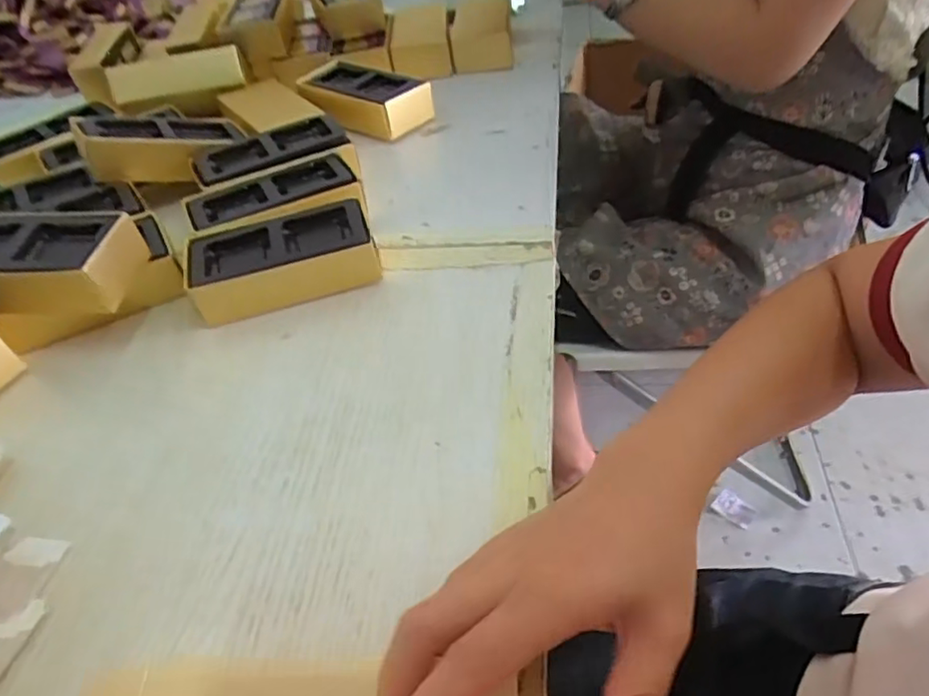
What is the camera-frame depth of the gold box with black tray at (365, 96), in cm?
54.6
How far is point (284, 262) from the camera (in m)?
0.38
